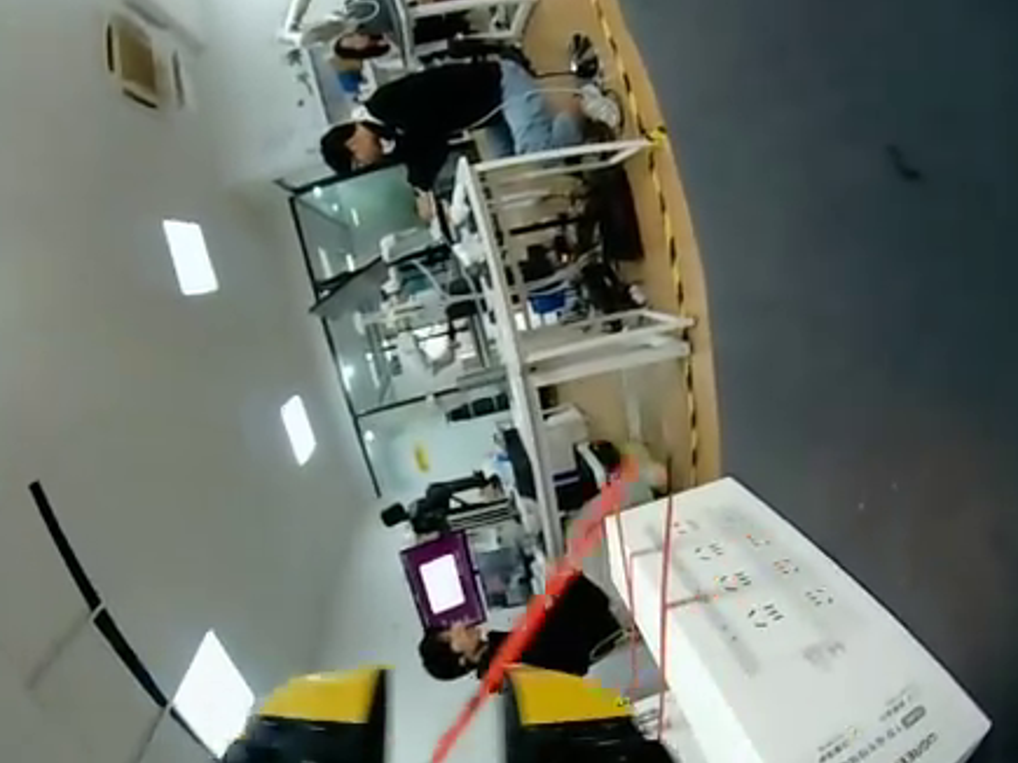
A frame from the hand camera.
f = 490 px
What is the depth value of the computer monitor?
Approximately 255.6 centimeters.

